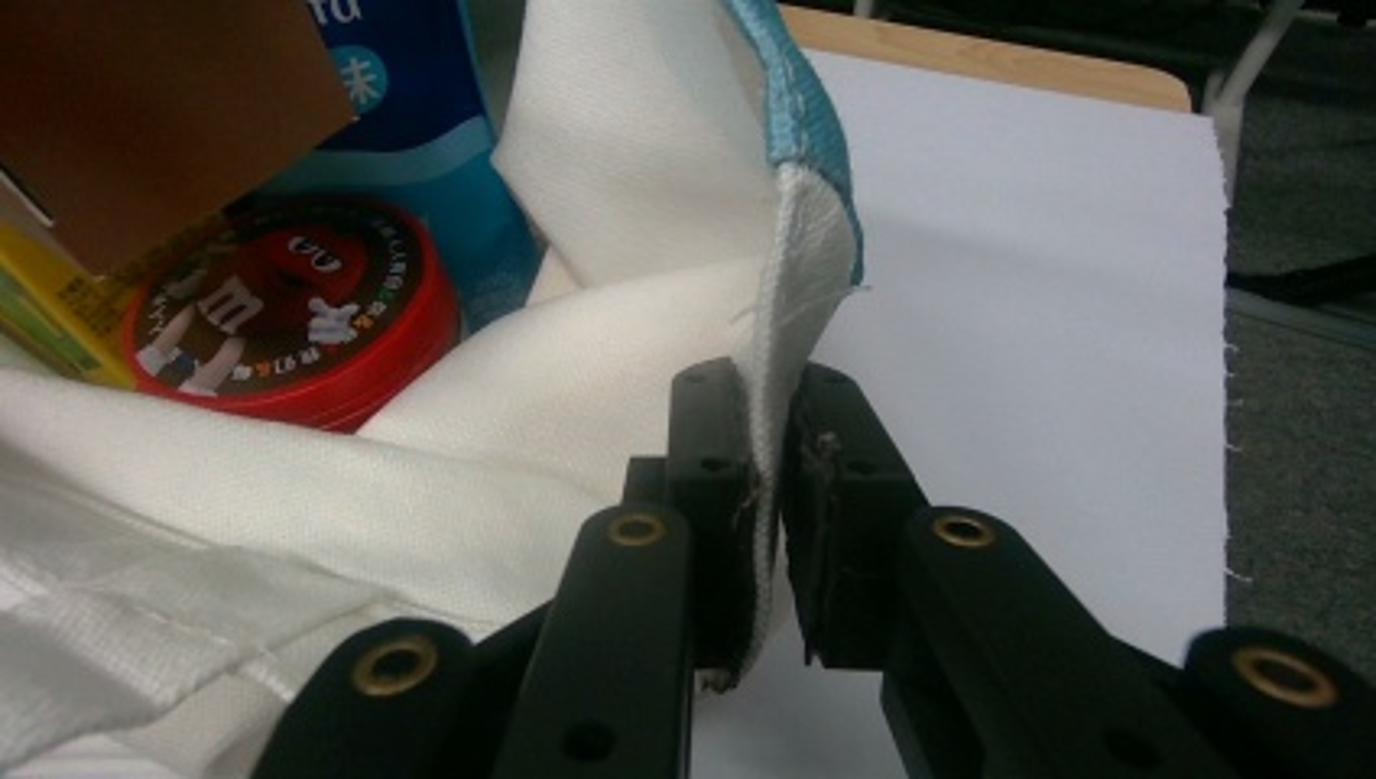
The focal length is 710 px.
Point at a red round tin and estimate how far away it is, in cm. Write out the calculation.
Position in the image: (283, 329)
Edge pixels: (149, 281), (456, 332)
Size in the image = sqrt((456 - 149)**2 + (332 - 281)**2) = 311 px
True size ~ 6.6 cm
Distance = focal length * true size / size in the image = 710 * 6.6 / 311 = 15.1 cm
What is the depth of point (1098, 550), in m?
0.184
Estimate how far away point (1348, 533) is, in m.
0.842
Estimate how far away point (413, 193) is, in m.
0.173
